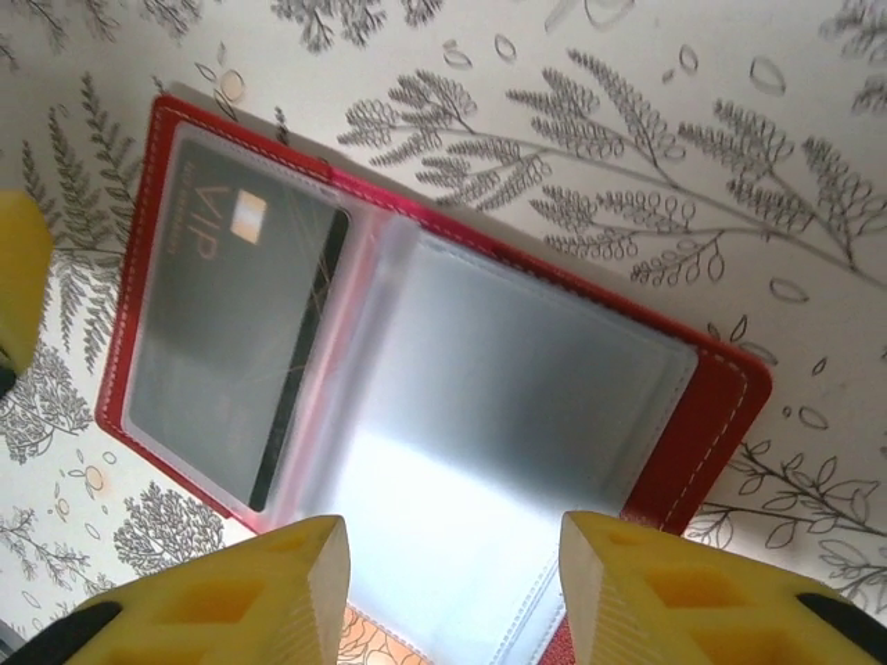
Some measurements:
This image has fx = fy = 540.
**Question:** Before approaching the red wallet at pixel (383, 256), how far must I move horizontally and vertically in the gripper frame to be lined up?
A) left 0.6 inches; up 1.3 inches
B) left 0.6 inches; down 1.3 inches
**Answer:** A

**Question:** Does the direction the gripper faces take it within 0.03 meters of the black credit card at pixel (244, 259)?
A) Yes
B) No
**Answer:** B

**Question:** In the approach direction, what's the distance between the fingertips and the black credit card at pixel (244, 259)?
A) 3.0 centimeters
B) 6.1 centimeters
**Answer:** B

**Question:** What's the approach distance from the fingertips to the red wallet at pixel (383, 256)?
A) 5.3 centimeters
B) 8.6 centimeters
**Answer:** A

